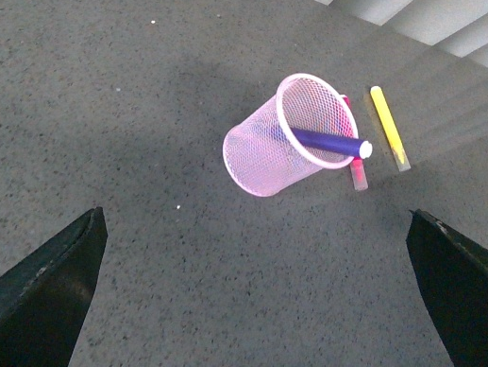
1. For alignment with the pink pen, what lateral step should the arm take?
16.0 cm right.
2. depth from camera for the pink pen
~46.0 cm.
